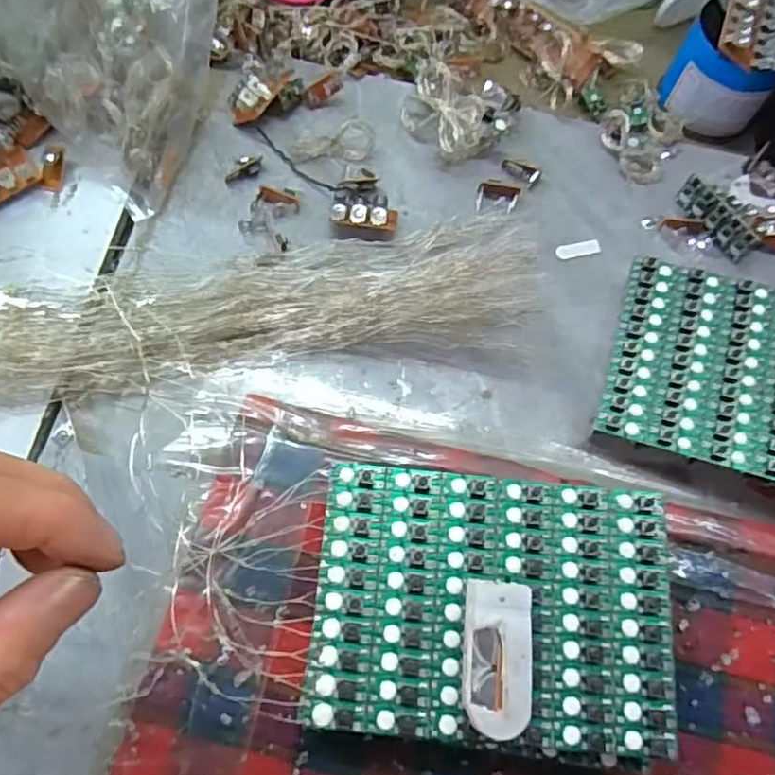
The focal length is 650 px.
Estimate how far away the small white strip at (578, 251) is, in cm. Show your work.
Endpoints: (555, 254), (600, 246)
Physical size ≈ 2.3 cm
Apparent size = √((600 - 555)² + (254 - 246)²) = 46 px
Depth = focal length · physical size / apparent size = 650 · 2.3 / 46 = 32.5 cm
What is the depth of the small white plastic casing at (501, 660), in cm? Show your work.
Endpoints: (497, 583), (496, 742)
Physical size ≈ 5.7 cm
Apparent size = √((497 - 496)² + (742 - 583)²) = 159 px
Depth = focal length · physical size / apparent size = 650 · 5.7 / 159 = 23.3 cm
